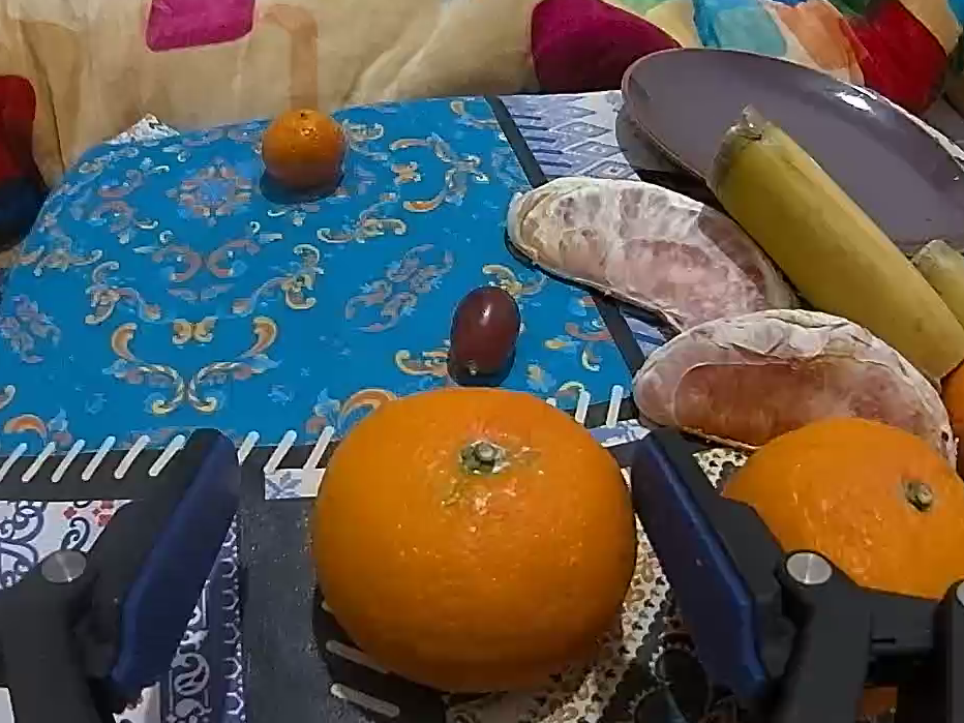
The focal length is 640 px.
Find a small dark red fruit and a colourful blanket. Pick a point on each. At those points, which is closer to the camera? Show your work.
Small dark red fruit: pixel (487, 318), depth ≈ 17.6 cm
Colourful blanket: pixel (206, 0), depth ≈ 46.7 cm
Depths: 17.6 < 46.7
Answer: small dark red fruit
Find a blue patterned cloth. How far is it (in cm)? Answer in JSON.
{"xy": [177, 294], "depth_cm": 19.9}
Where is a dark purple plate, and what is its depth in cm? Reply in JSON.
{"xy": [683, 98], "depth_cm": 29.8}
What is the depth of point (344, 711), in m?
0.11
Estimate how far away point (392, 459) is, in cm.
10.7
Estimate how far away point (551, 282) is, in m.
0.21
